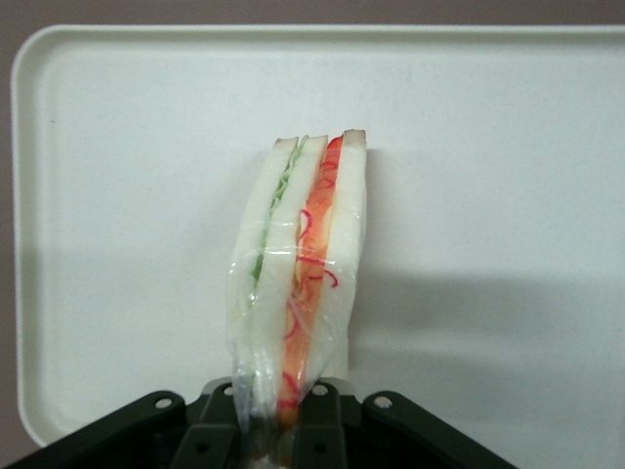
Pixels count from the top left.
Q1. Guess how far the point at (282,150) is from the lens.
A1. 17.8 cm.

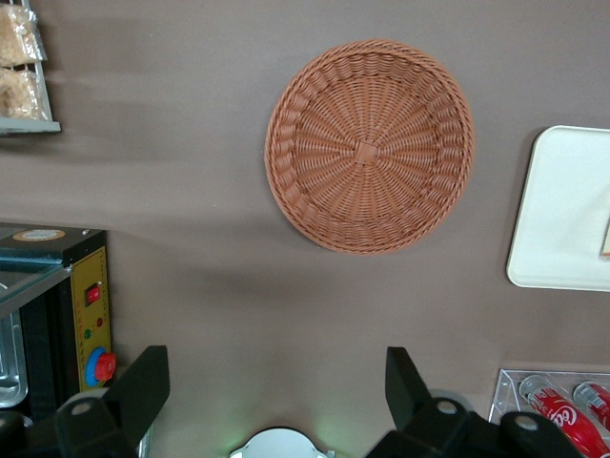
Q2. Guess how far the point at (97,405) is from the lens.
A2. 10.6 cm.

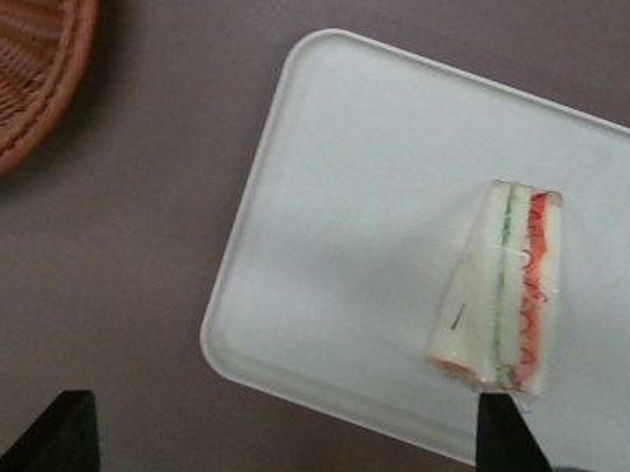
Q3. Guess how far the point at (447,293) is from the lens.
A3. 45.8 cm.

